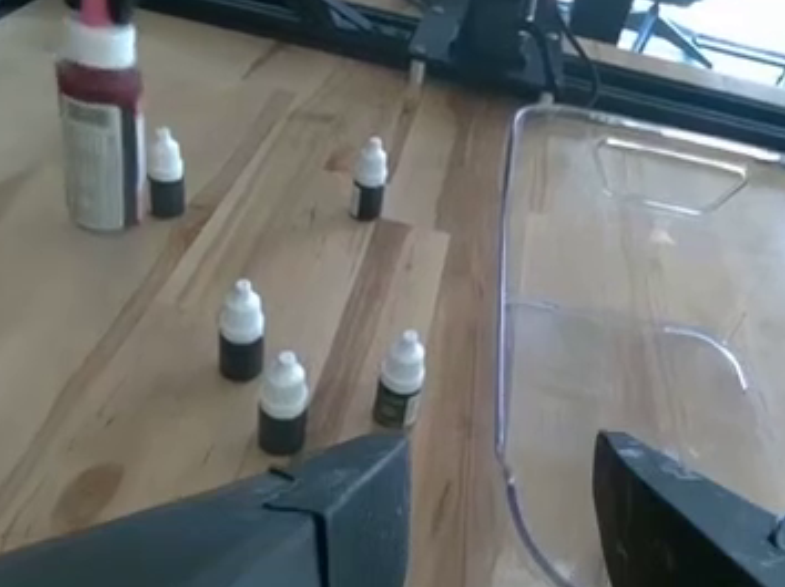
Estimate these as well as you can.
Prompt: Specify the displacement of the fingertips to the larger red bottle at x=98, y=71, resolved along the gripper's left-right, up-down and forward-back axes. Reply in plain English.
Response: Should be 15.5 centimetres left, 5.4 centimetres up and 22.3 centimetres forward.

